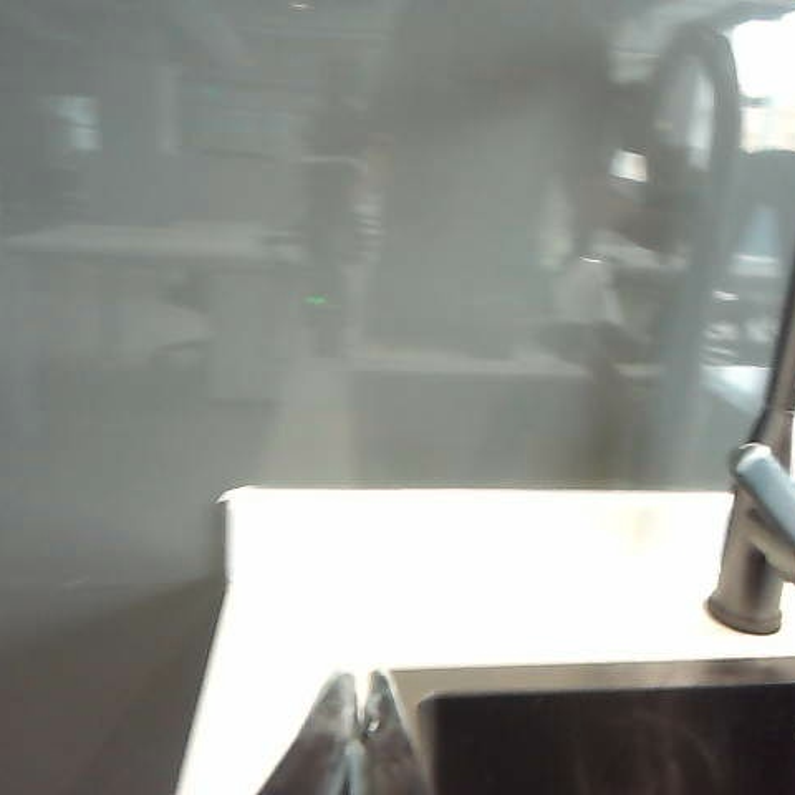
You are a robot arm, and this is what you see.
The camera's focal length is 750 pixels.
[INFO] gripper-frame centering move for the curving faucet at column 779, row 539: right by 19.6 cm / down by 19.0 cm
